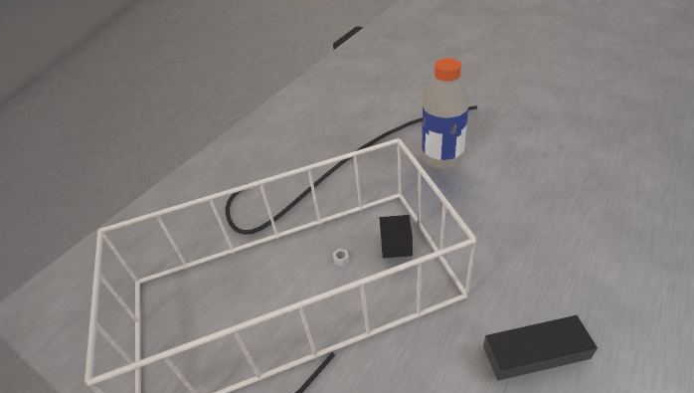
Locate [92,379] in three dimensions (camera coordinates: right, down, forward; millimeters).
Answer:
(-179, 129, 322)

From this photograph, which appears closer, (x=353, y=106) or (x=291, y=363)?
(x=291, y=363)

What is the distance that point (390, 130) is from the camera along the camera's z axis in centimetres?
63.5

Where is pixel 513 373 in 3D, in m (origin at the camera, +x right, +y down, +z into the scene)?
(0.140, 0.148, 0.374)

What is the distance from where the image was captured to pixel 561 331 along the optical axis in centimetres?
38.1

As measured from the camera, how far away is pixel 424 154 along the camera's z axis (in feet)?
1.91

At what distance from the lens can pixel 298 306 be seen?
1.140ft

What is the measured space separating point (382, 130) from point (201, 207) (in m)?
0.27

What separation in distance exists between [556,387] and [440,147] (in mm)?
291

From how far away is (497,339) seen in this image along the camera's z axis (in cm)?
38.2

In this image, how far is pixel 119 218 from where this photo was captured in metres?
0.57

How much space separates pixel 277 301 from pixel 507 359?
0.22 meters

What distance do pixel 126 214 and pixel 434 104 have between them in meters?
0.41

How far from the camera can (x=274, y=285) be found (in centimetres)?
47.2

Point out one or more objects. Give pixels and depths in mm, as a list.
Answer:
- block (538, 347): 374 mm
- cube (396, 236): 460 mm
- bottle (444, 115): 517 mm

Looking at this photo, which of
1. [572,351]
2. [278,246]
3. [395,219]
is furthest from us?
[278,246]

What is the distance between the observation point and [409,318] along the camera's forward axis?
423 millimetres

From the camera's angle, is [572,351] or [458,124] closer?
[572,351]
